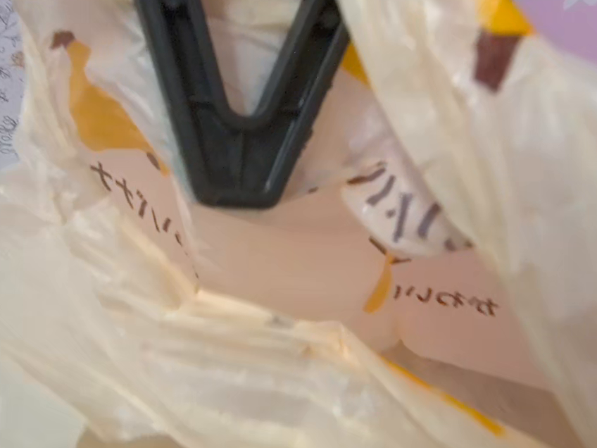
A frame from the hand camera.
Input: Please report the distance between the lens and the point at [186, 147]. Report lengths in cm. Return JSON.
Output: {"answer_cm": 7.5}
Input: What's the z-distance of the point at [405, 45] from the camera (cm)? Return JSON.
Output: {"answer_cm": 6.9}
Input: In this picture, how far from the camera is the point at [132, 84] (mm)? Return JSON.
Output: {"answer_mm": 86}
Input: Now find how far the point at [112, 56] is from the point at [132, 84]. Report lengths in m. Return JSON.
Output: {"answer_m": 0.006}
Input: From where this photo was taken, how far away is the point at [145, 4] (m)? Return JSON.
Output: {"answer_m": 0.069}
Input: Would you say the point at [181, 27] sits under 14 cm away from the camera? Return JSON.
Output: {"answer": true}
